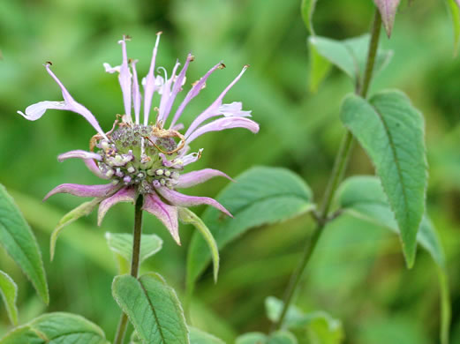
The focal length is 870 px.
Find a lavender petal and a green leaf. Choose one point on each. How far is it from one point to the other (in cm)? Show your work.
Lavender petal: pixel (150, 82), depth ≈ 21.3 cm
Green leaf: pixel (394, 154), depth ≈ 21.4 cm
Offset across the image ≈ 6.3 cm
Depth offset = 21.4 - 21.3 = 0.1 cm
Total distance = √(offset across the image² + depth offset²) = √(6.3² + 0.1²) = 6.3 cm
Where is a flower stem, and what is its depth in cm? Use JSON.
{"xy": [335, 175], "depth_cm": 24.0}
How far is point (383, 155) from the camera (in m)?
0.214
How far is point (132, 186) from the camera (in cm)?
19.2
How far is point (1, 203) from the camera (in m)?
0.186
